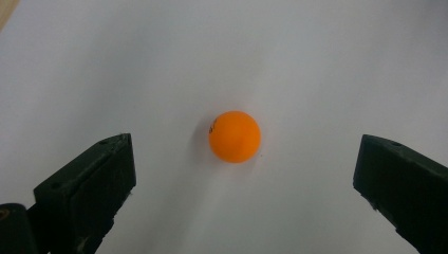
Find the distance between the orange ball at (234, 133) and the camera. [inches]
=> 6.5 inches.
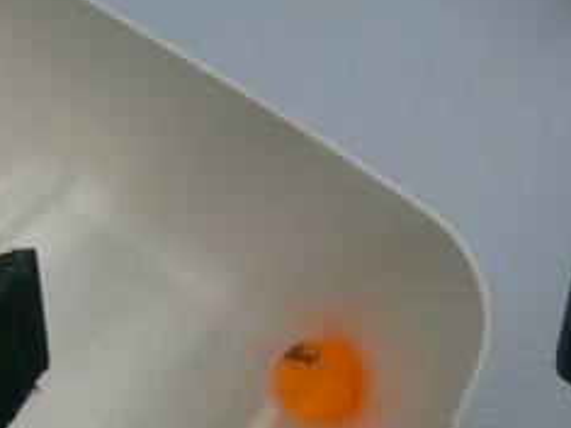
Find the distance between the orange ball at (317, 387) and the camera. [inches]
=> 10.0 inches.
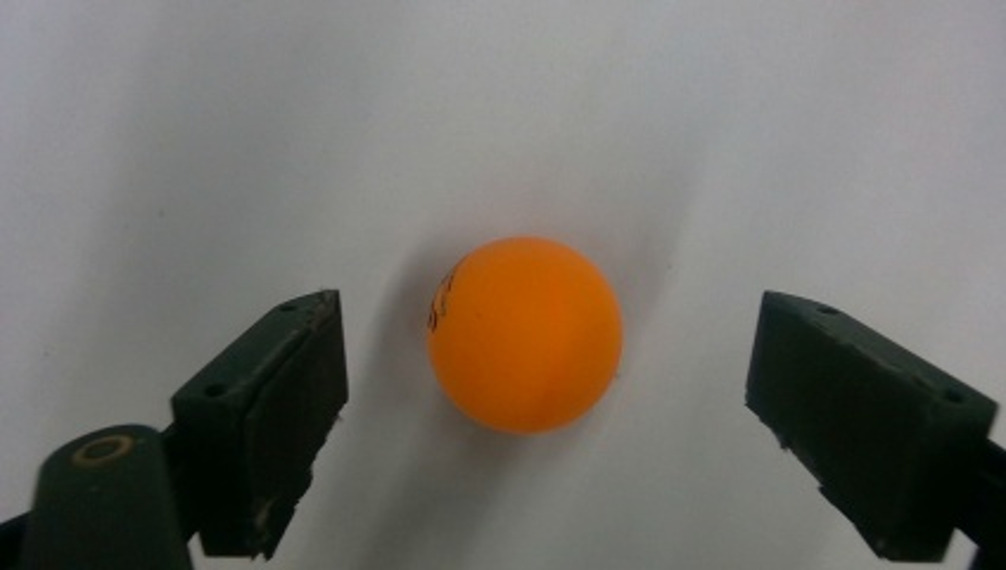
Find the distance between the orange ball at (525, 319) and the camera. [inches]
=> 3.8 inches.
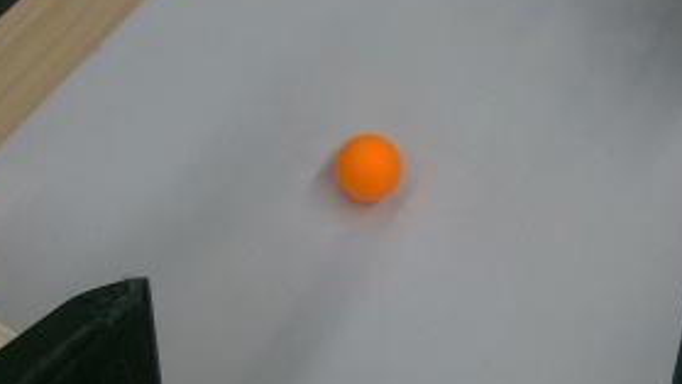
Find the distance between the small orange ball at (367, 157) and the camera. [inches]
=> 12.2 inches.
